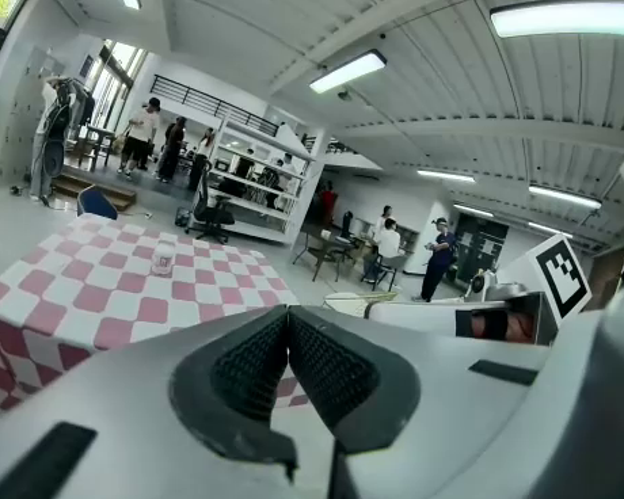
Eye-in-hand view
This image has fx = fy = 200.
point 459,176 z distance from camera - 11.3 feet
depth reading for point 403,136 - 10.9 feet
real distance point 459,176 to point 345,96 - 9.3 feet
